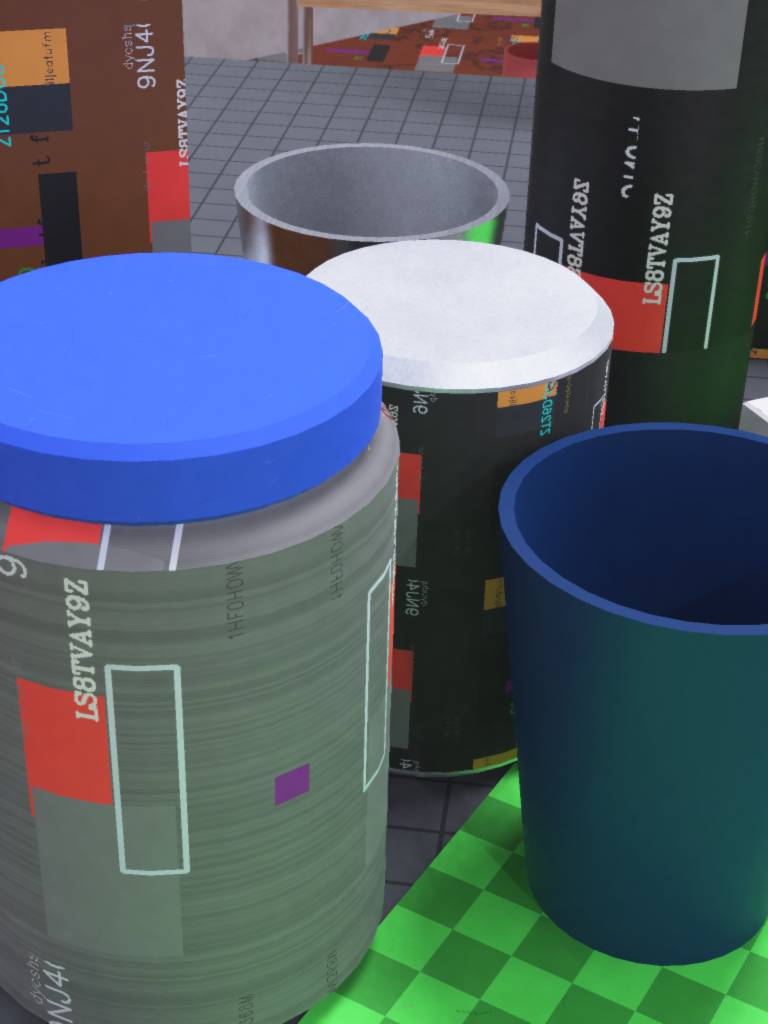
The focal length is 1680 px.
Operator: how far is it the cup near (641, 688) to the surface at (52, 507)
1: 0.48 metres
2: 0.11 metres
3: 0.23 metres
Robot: 2
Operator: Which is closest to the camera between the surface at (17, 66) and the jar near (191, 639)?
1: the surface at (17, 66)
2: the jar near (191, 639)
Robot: 2
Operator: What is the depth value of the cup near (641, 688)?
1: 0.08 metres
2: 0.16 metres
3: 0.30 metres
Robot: 3
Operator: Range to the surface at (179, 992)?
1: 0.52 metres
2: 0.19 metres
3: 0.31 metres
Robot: 3
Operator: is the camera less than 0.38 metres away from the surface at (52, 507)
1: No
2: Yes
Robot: 2
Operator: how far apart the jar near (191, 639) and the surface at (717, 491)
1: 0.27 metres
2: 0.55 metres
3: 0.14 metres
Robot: 3
